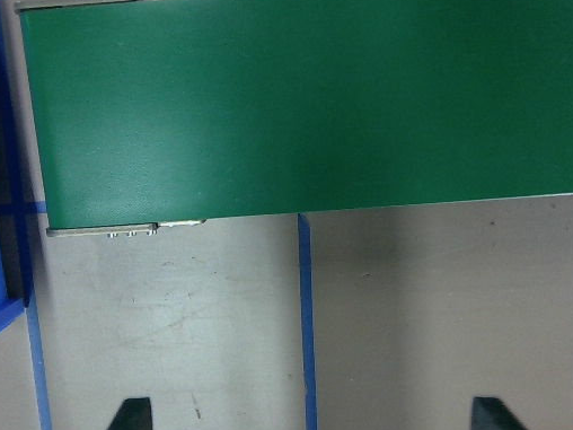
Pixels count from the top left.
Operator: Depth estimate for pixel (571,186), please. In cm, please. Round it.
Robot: approximately 38 centimetres
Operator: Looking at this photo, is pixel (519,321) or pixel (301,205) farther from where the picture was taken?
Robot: pixel (519,321)
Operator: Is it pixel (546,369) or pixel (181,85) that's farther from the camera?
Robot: pixel (546,369)
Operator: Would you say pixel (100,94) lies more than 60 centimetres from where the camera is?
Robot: no
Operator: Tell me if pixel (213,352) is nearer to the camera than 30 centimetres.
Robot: no
